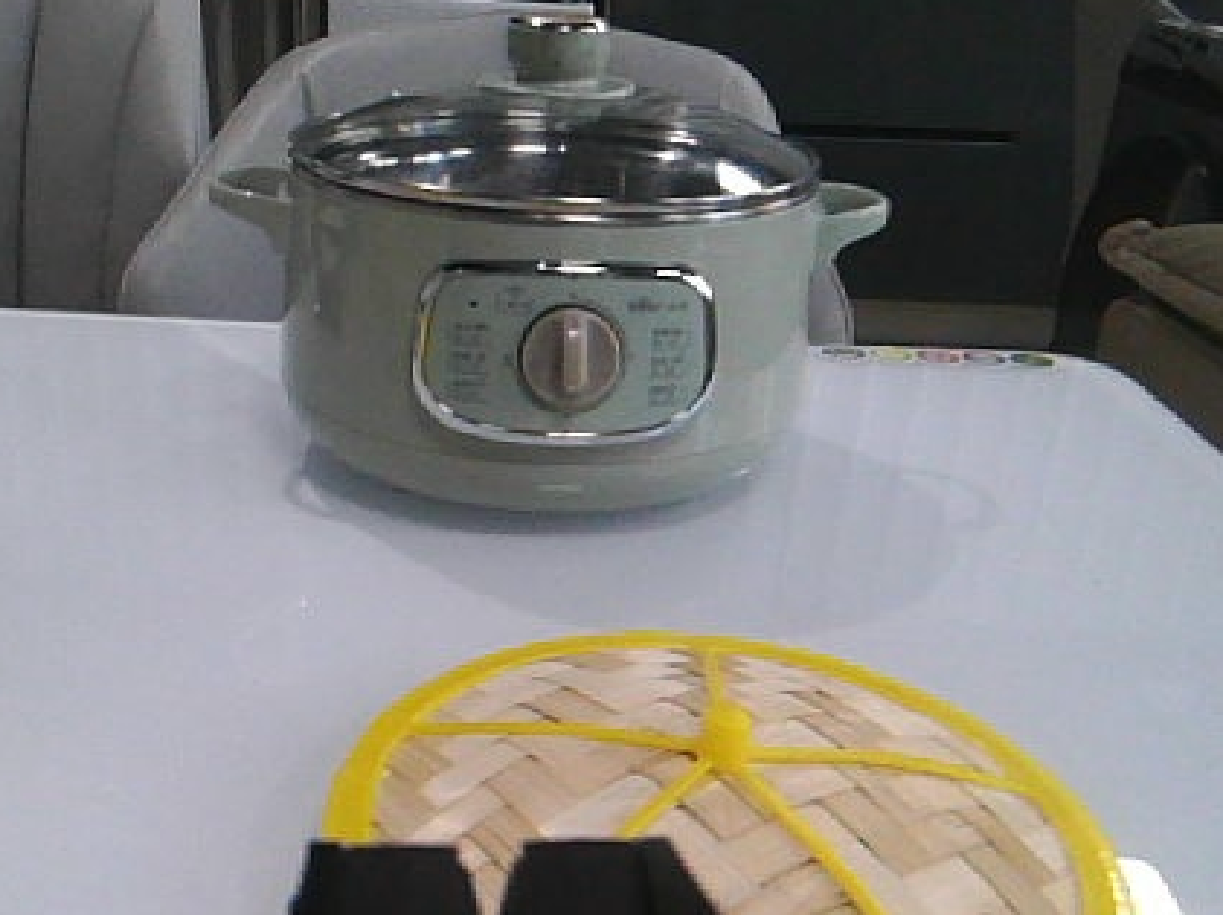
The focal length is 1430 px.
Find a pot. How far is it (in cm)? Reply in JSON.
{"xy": [553, 262], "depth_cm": 54.9}
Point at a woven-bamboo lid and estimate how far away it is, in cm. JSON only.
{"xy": [907, 872], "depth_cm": 36.2}
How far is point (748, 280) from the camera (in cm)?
58.0
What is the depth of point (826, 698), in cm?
44.2
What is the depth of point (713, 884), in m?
0.347
